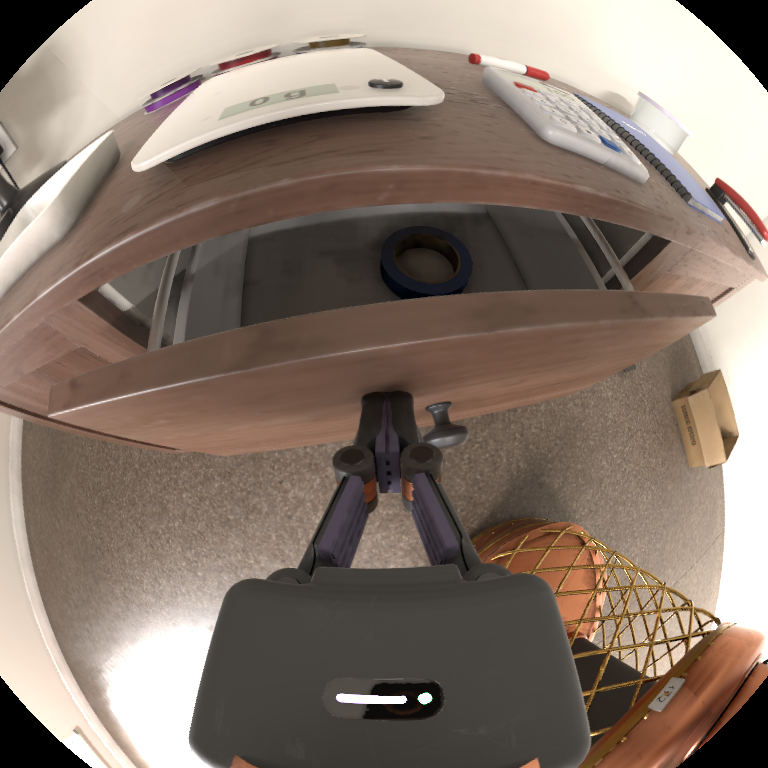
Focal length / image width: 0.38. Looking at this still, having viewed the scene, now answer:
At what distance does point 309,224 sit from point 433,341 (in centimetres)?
36.7

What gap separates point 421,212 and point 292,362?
1.279 feet

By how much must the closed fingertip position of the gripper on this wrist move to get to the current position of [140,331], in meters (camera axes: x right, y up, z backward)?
(-0.205, 0.064, -0.045)

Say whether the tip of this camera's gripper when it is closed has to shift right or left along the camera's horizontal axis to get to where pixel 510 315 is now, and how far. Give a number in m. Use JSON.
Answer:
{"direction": "right", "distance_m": 0.045}

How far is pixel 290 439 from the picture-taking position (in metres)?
0.245

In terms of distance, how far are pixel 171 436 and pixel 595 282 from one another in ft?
1.264

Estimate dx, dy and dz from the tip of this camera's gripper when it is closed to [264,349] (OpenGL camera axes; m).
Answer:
(-0.042, 0.032, 0.043)

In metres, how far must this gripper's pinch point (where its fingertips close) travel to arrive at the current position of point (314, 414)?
0.053

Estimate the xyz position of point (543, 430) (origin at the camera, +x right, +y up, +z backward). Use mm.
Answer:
(538, -157, -872)

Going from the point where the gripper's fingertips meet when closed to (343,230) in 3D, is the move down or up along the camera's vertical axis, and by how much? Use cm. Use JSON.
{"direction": "up", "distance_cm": 23.3}

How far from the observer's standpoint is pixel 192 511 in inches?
29.60

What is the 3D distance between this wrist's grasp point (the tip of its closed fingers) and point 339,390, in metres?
0.029

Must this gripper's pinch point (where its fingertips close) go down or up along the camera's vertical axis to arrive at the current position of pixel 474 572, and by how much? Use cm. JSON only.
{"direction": "down", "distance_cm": 2.5}

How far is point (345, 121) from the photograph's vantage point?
105 mm

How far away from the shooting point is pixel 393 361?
0.106m

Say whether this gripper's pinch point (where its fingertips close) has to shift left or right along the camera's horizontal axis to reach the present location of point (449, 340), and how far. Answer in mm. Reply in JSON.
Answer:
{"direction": "right", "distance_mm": 20}

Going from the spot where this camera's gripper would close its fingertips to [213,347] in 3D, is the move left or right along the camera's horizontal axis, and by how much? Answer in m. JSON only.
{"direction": "left", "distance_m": 0.063}

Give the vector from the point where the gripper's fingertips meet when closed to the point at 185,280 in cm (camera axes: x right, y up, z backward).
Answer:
(-17.7, 11.2, -6.9)

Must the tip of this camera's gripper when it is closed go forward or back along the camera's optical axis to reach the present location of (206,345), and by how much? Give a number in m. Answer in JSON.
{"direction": "back", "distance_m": 0.043}

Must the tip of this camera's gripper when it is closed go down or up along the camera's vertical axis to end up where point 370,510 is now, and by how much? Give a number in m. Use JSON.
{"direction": "down", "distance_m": 0.028}
